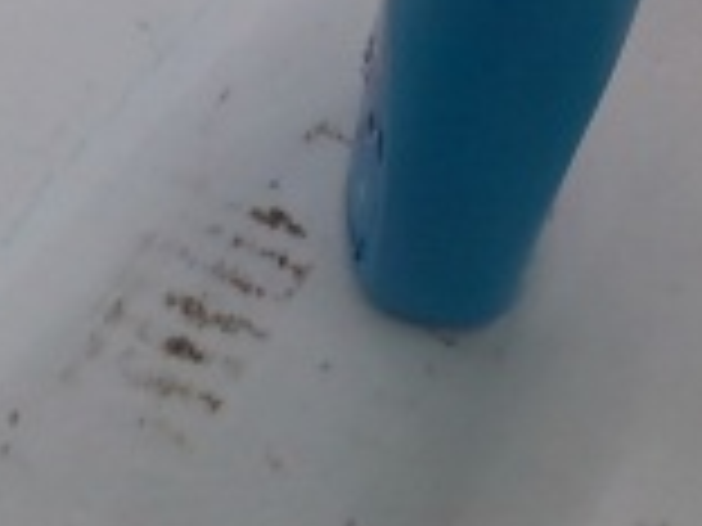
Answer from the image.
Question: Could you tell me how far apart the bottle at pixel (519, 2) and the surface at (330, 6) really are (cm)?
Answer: 15.9 cm

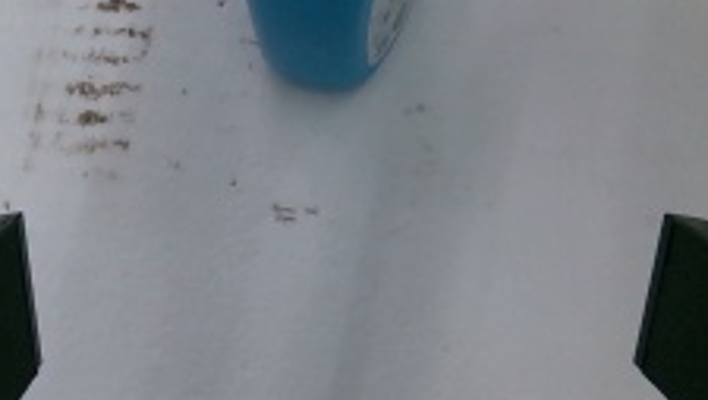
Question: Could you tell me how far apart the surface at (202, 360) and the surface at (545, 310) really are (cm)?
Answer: 11.7 cm

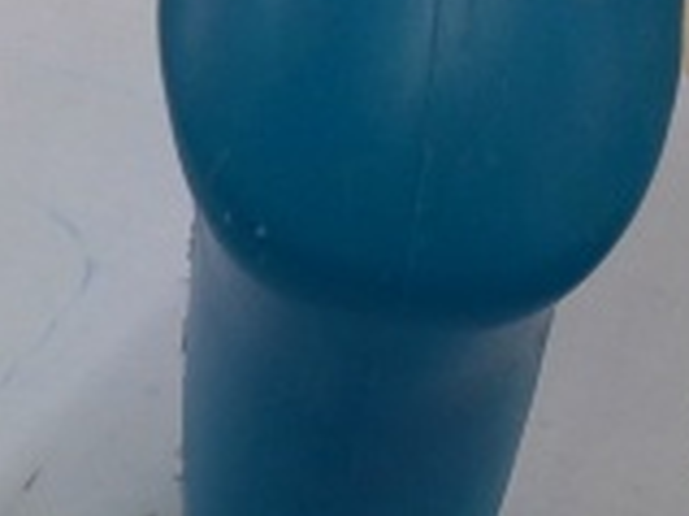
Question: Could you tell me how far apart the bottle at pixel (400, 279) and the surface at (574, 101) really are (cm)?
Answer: 2.2 cm

